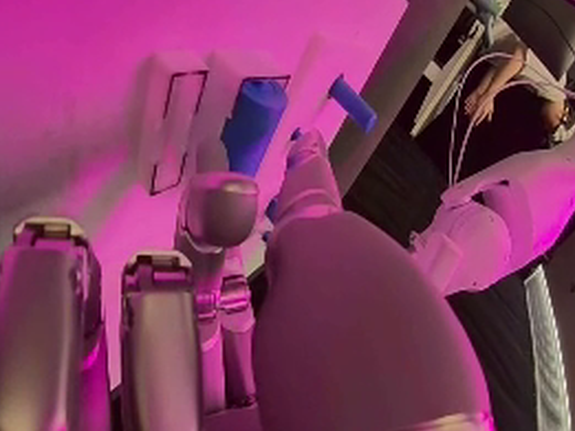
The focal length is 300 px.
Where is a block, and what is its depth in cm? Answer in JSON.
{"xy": [256, 117], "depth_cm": 13.2}
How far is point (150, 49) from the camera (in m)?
0.098
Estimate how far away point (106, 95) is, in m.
0.096
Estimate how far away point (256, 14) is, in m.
0.127
